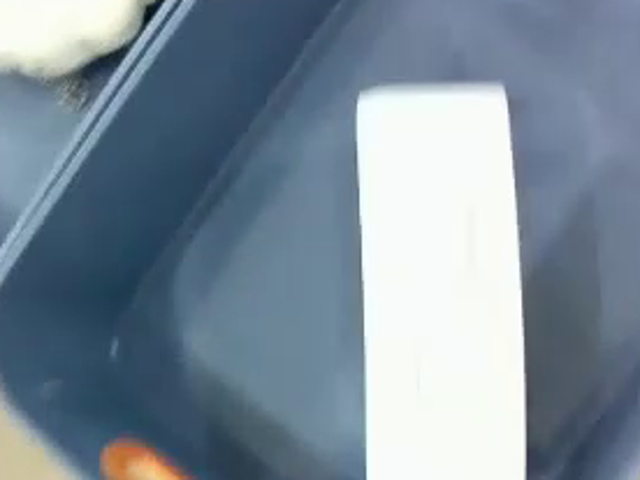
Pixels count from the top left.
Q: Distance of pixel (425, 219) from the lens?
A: 25.2 cm, roughly.
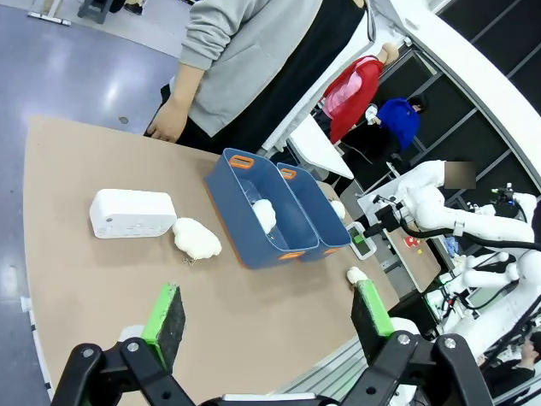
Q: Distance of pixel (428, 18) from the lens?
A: 418.5 cm, roughly.
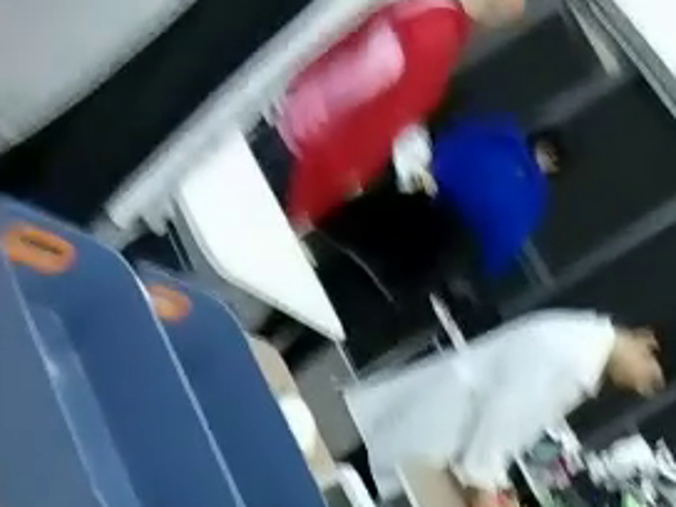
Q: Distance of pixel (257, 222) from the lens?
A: 177.8 cm, roughly.
